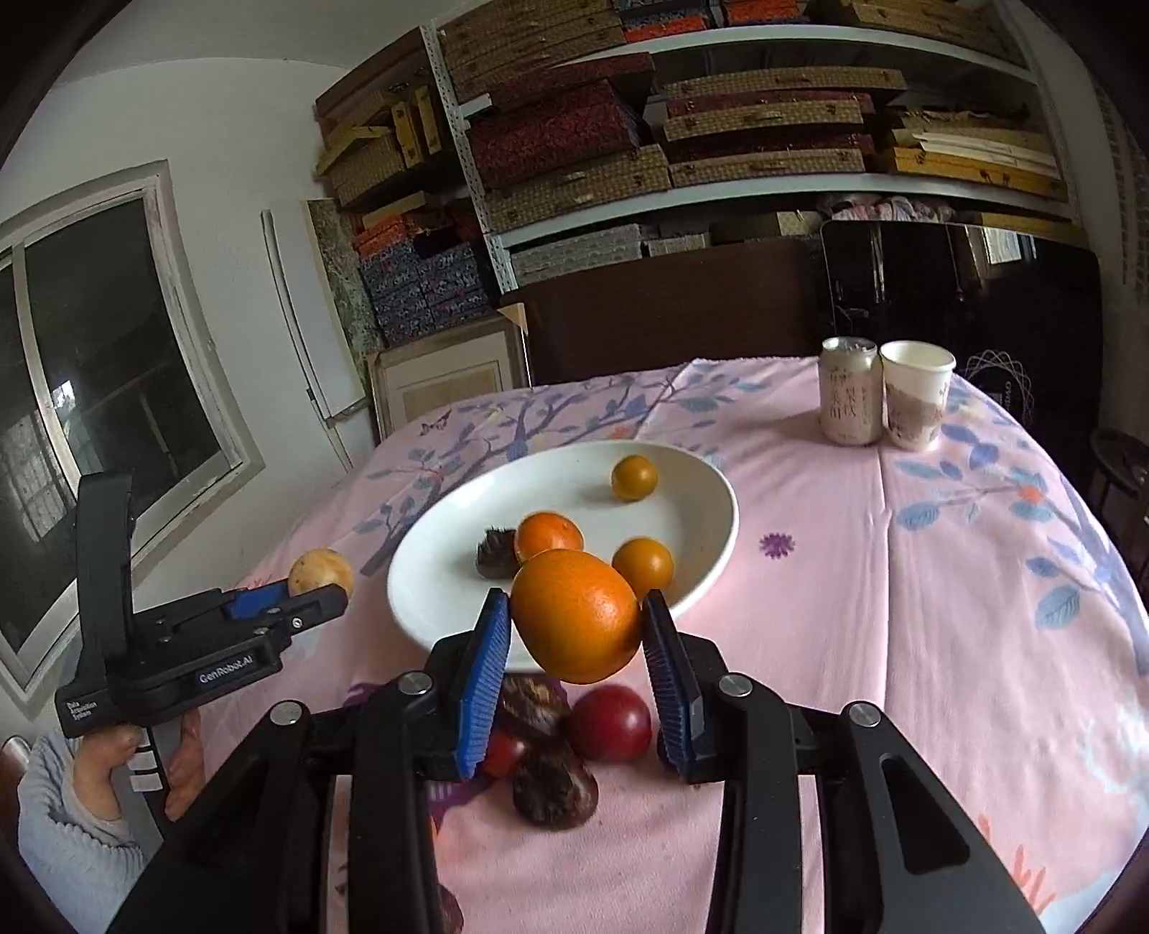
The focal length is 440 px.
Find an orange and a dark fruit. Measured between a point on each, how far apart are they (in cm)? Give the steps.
Orange: pixel (576, 617), depth ≈ 11.5 cm
Dark fruit: pixel (556, 789), depth ≈ 15.6 cm
Gap across the image ≈ 9.3 cm
Depth gap = 15.6 - 11.5 = 4.1 cm
Distance = √(gap across the image² + depth gap²) = √(9.3² + 4.1²) = 10.2 cm
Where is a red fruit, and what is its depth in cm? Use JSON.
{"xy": [504, 750], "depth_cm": 18.3}
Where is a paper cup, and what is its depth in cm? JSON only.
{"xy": [915, 371], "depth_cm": 26.9}
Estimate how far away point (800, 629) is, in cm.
21.9
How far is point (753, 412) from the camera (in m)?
0.45
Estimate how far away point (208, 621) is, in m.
0.18
